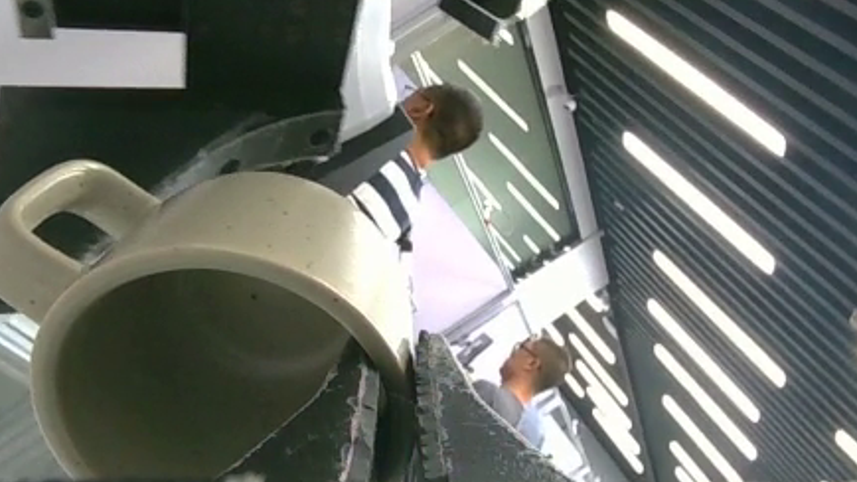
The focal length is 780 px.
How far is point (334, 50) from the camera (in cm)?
23.9
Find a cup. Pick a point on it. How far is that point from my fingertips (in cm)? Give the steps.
Where the fingertips would meet: pixel (406, 345), depth: about 14.9 cm
Cup: pixel (182, 346), depth: about 16.9 cm
Forward = object depth - fingertip depth = 16.9 - 14.9 = 2.0 cm
Right of the fingertips: about -4.9 cm
Down from the fingertips: about 0.3 cm
Distance = sqrt(forward^2 + right^2 + down^2) = sqrt(2.0^2 + (-4.9)^2 + 0.3^2) = 5.3 cm
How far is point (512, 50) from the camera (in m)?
4.07
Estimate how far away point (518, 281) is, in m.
4.28
